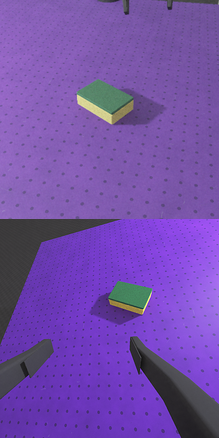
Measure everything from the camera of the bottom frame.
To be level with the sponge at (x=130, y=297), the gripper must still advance 6.7 in.
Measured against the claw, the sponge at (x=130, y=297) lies right.
